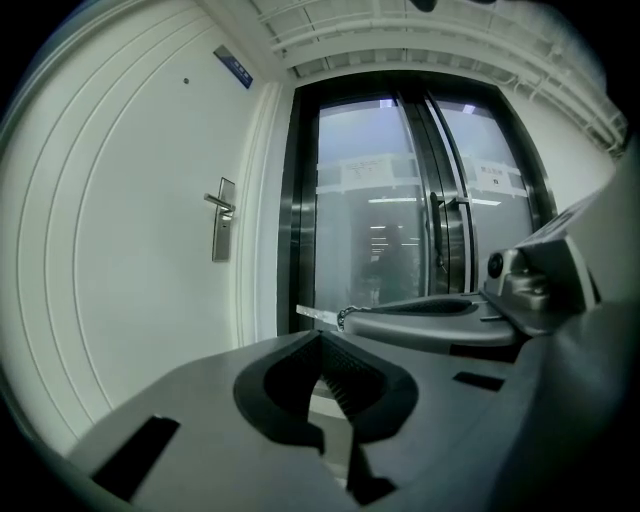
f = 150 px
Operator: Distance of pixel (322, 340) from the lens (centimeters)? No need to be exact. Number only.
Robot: 10
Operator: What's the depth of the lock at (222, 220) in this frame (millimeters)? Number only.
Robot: 505
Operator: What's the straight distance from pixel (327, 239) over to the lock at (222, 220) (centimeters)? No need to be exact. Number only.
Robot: 56
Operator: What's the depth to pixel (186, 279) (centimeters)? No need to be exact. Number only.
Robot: 38
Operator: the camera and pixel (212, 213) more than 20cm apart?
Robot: yes
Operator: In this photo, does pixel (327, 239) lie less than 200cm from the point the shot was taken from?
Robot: yes
